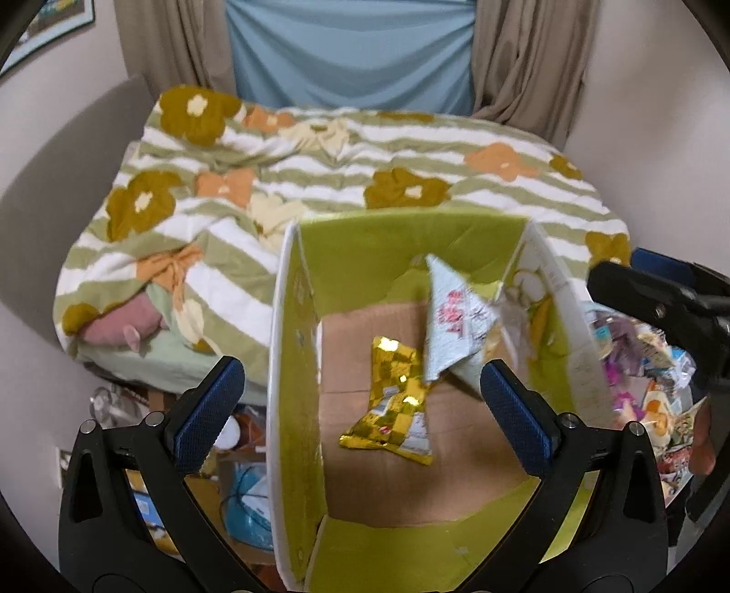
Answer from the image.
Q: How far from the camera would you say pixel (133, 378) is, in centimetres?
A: 60.2 centimetres
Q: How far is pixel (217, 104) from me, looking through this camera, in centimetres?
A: 71.7 centimetres
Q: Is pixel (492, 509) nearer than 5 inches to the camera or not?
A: nope
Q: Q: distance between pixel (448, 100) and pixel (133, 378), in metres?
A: 1.712 metres
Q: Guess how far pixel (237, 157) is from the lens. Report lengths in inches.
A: 31.0 inches
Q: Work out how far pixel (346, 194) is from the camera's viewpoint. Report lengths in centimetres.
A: 76.3 centimetres
